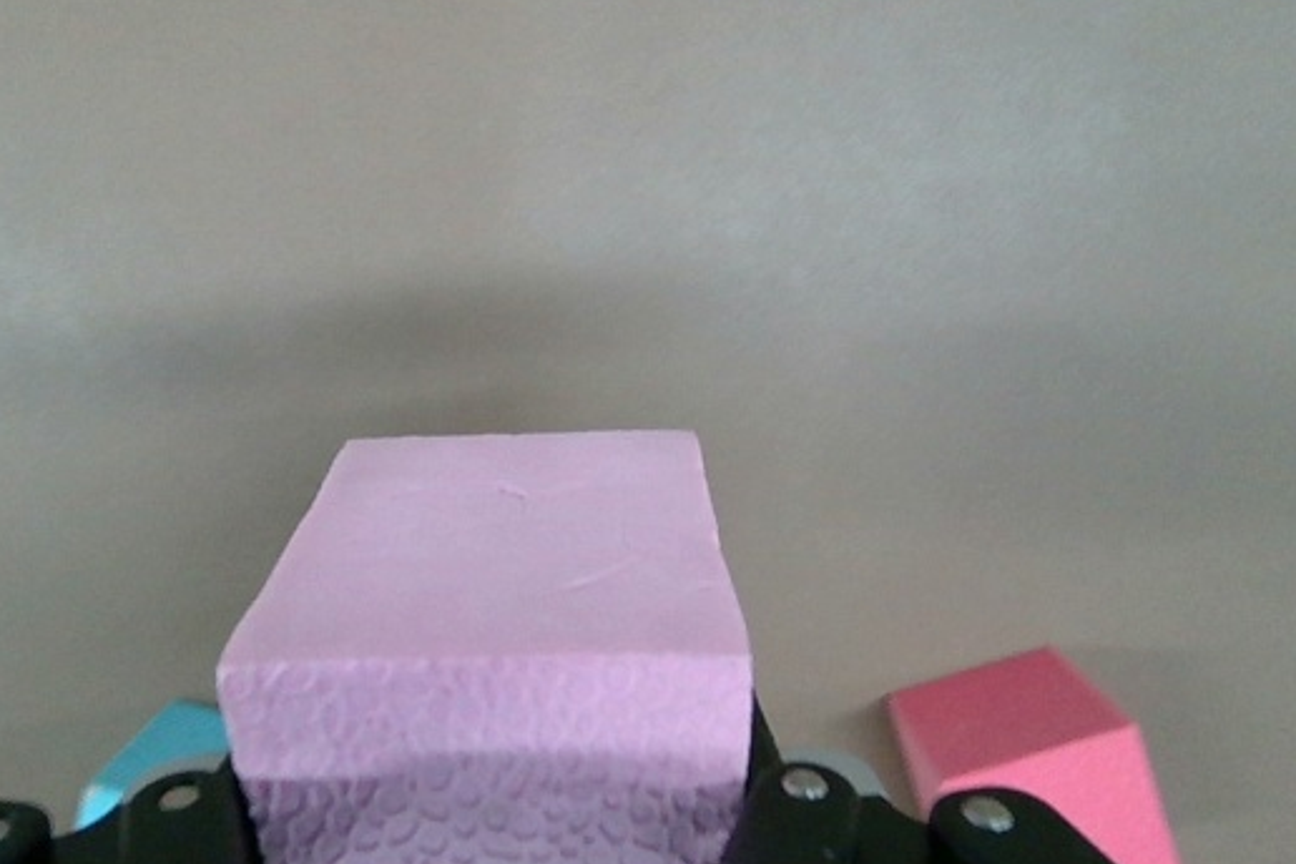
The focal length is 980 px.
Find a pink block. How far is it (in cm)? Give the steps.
Position in the image: (486, 679)
Edges: (219, 681), (749, 681)
Size in pixels = 749 - 219 = 530 px
Physical size ≈ 6.0 cm
Depth = focal length · physical size / size in pixels = 980 · 6.0 / 530 = 11.1 cm
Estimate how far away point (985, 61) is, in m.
0.328
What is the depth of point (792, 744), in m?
0.350
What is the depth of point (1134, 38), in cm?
32.4
